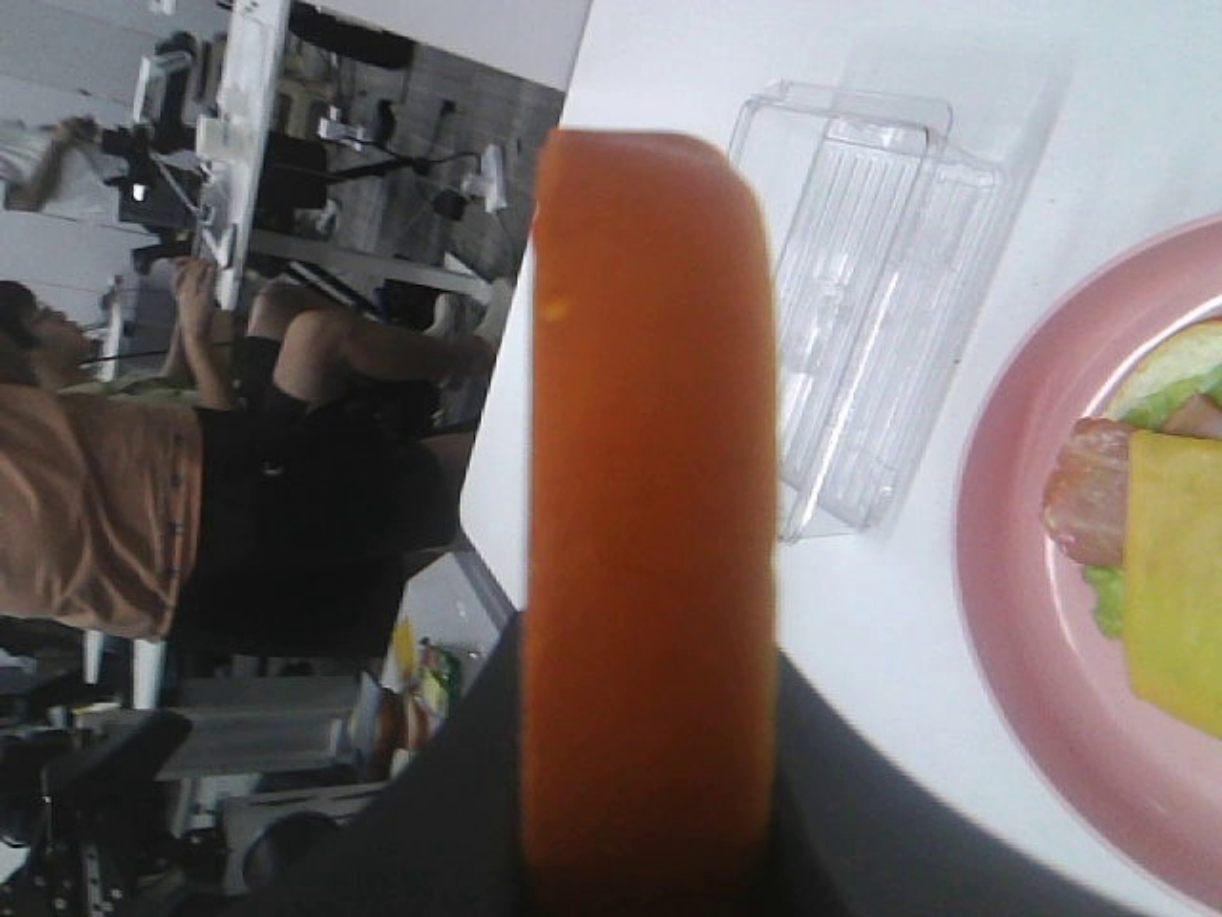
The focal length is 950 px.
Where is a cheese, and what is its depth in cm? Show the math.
Position in the image: (1173, 543)
Opposite edges: (1172, 436), (1172, 715)
Span in the image = 715 - 436 = 279 px
Physical span ≈ 8.5 cm
Distance from the camera = focal length · physical span / span in the image = 950 · 8.5 / 279 = 28.9 cm
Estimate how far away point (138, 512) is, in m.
1.281
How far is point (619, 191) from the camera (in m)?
0.072
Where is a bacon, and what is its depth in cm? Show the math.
Position in the image: (1089, 482)
Opposite edges: (1079, 563), (1092, 418)
Span in the image = √((1092 - 1079)² + (563 - 418)²) = 146 px
Physical span ≈ 4.9 cm
Distance from the camera = focal length · physical span / span in the image = 950 · 4.9 / 146 = 31.9 cm
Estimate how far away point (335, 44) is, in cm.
290.5
